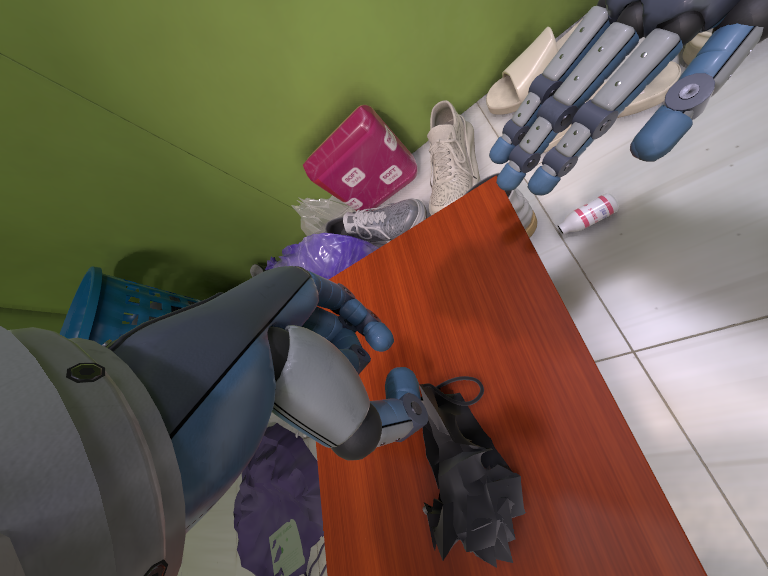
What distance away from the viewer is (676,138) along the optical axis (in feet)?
0.386

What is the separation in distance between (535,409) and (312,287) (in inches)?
7.26

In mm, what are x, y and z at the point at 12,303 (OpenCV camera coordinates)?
(-1360, 57, 1001)

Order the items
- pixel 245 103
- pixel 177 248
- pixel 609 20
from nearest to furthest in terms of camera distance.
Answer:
pixel 609 20 < pixel 245 103 < pixel 177 248

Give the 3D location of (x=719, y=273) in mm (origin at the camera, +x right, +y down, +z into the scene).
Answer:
(482, -21, 393)

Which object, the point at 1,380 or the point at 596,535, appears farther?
the point at 596,535

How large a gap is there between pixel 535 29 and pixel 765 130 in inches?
17.79

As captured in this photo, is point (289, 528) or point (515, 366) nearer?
point (515, 366)

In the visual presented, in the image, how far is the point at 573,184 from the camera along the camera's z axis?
1.753 feet

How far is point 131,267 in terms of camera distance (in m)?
0.973

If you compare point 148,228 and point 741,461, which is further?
point 148,228

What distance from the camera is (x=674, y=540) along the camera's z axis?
0.146m

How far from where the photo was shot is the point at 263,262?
44.00 inches

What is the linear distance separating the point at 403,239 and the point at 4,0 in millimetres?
711

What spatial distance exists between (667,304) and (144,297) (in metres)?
1.160

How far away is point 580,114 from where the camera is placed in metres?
0.134

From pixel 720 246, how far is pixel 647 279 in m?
0.092

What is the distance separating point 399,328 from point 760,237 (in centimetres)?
52.6

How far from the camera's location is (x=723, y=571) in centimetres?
33.5

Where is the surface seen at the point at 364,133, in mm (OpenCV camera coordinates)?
(-45, -354, 627)

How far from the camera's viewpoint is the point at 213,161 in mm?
700

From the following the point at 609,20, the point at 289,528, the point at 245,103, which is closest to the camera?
the point at 609,20

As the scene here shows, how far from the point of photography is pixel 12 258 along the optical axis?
2.711 feet
